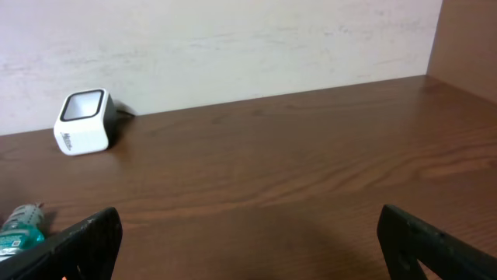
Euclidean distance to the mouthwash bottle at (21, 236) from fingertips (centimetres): 30.9
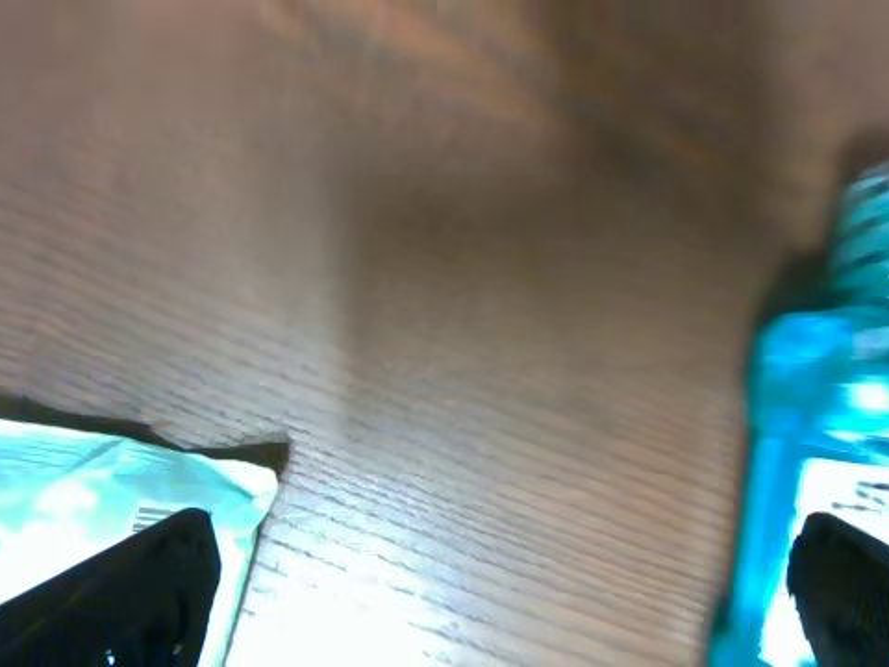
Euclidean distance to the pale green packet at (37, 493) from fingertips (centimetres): 12.3
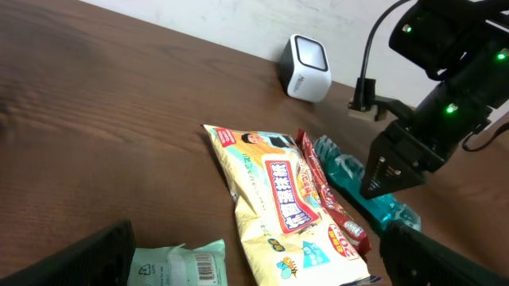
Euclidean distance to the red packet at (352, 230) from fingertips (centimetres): 22.0
